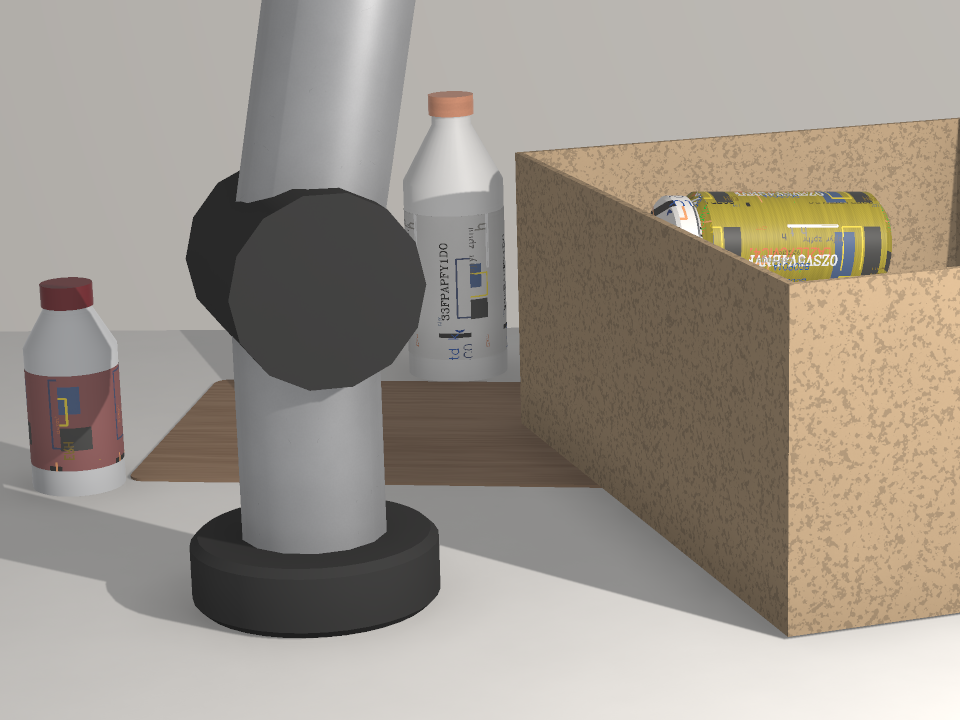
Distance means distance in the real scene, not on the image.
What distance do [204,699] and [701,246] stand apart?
1.086ft

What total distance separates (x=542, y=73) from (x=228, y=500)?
2792mm

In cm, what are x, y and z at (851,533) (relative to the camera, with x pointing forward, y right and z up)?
(115.8, 17.5, -8.2)

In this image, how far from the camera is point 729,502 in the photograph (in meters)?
1.21

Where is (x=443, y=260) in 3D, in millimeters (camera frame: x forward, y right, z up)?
(1619, -24, 65)

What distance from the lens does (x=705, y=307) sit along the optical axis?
4.000ft

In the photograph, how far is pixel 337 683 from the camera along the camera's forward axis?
1123 mm

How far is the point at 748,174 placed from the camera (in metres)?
1.53

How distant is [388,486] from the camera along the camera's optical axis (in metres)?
1.42

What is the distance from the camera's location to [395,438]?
1.50m

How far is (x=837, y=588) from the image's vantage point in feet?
3.81

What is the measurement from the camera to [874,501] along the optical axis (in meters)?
1.16

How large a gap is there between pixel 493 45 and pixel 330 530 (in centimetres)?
301.3

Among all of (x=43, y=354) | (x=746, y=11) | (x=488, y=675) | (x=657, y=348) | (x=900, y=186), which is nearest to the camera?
(x=488, y=675)

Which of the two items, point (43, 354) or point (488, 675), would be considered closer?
point (488, 675)

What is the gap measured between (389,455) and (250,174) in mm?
342

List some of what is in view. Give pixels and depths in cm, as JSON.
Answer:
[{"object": "bottle", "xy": [457, 248], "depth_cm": 161.6}]

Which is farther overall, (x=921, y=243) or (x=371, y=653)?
(x=921, y=243)
